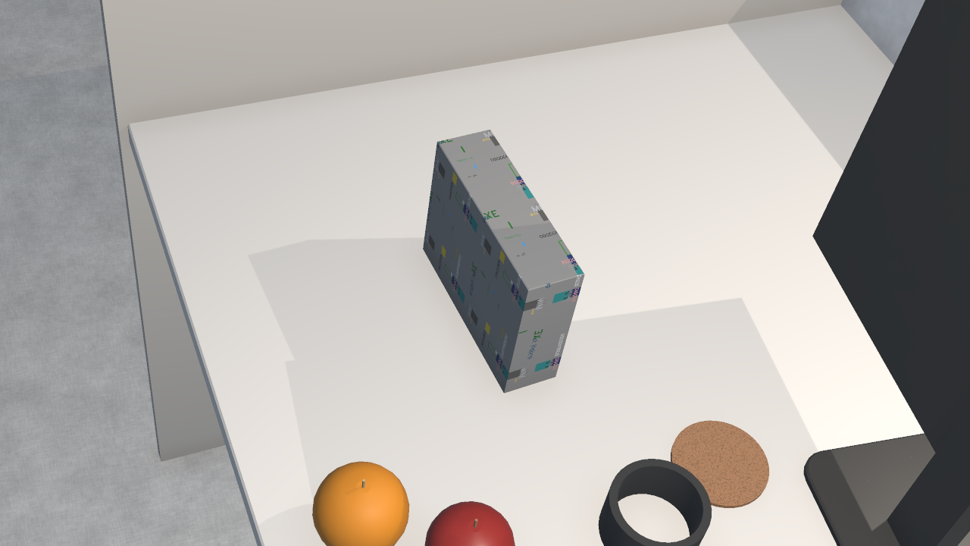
Q1. What's the depth to the point at [445, 542] in mm?
A1. 1024 mm

Q2. What distance is there between the coaster near [723, 462] and the box near [500, 260] in mm?
A2. 289 mm

Q3. Can you tell me whether the box near [500, 260] or the point at [625, 148] is closer to the camera?
A3. the box near [500, 260]

Q4. Which object, the point at [511, 153] or the point at [472, 496], has more distance to the camera?
A4. the point at [511, 153]

